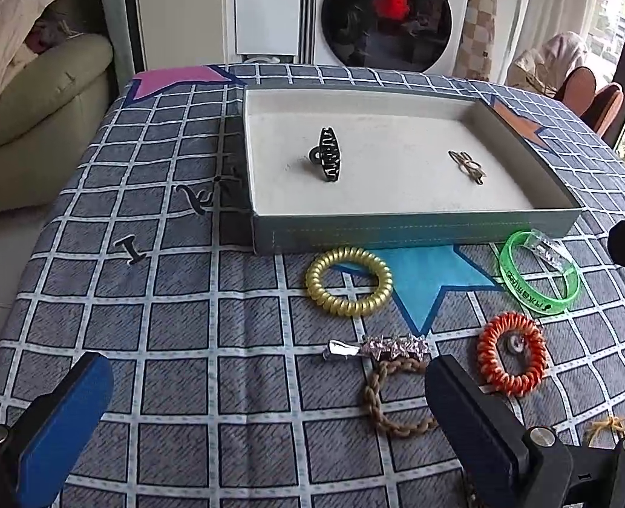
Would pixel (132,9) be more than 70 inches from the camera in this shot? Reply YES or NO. NO
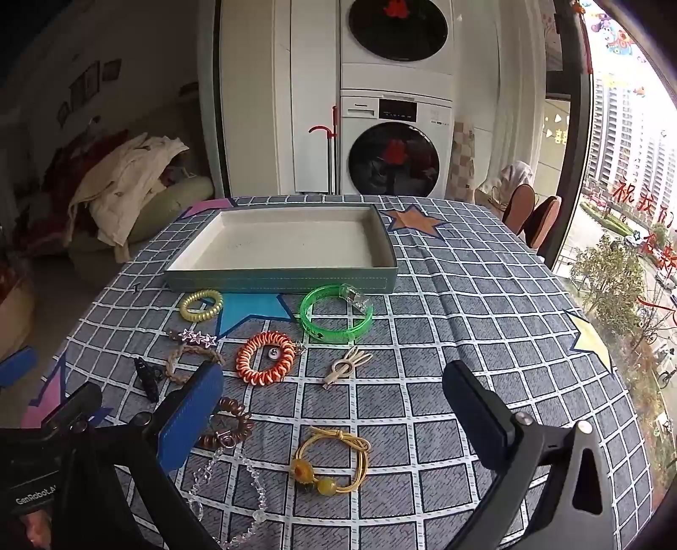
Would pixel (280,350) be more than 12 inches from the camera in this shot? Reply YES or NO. NO
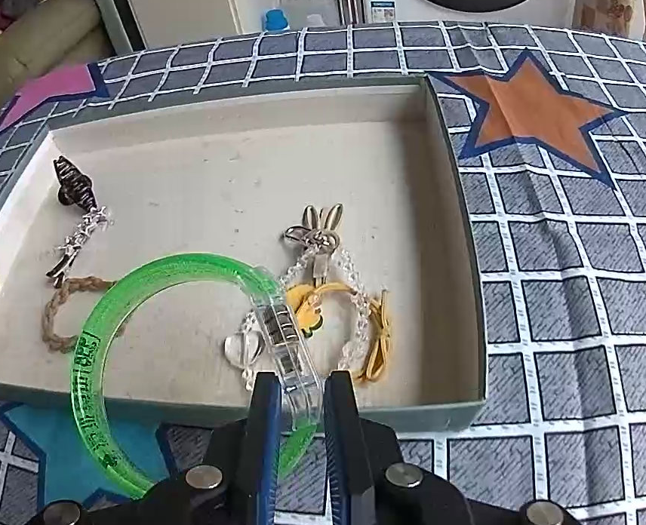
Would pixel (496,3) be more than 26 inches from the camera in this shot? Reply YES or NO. YES
